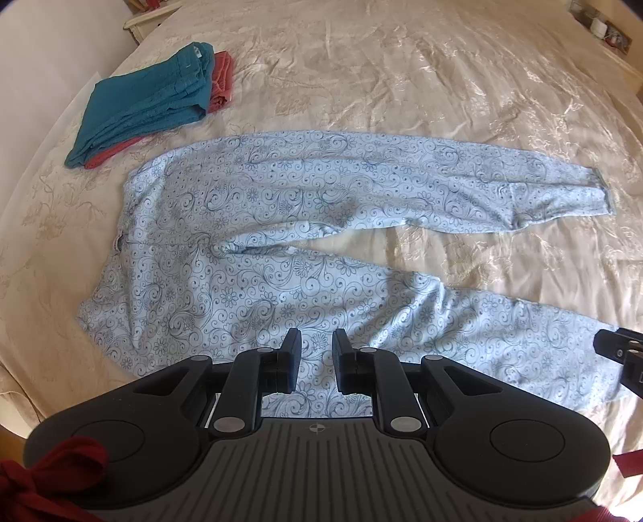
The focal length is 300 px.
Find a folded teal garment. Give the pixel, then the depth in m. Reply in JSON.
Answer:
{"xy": [149, 100], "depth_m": 0.387}

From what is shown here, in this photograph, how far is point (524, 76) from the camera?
41.8 cm

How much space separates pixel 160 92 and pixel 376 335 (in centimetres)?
48.9

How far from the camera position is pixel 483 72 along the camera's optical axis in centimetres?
42.2

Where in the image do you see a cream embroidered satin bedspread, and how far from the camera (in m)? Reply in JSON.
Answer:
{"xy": [402, 80], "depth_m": 0.413}

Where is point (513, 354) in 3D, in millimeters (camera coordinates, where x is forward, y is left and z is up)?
(258, -208, -91)

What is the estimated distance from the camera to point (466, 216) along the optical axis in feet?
1.07

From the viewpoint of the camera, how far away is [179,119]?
16.66 inches

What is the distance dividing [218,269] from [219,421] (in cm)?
27.7

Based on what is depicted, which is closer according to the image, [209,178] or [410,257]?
[410,257]

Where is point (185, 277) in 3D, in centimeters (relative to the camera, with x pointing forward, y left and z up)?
(32.5, 15.2, -1.0)

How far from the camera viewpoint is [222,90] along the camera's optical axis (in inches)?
17.35

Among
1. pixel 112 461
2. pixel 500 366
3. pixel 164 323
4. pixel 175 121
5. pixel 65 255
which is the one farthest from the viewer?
pixel 175 121

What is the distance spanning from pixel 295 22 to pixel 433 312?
27.06 inches

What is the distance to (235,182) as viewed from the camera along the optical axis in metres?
0.36

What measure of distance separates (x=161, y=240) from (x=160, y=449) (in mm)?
351

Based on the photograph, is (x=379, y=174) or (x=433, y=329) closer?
(x=433, y=329)

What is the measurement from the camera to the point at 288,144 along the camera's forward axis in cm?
37.6

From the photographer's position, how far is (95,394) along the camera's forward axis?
27.3cm
